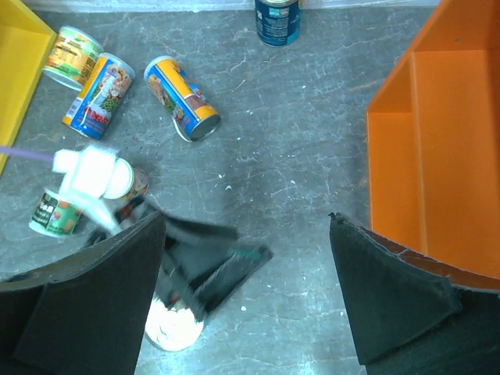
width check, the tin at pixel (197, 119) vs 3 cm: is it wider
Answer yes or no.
yes
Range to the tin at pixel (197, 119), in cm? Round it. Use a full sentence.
From where the picture was taken, the tin at pixel (197, 119) is about 49 cm away.
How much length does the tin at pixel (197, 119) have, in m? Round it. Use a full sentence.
Taking its longest dimension, the tin at pixel (197, 119) measures about 0.15 m.
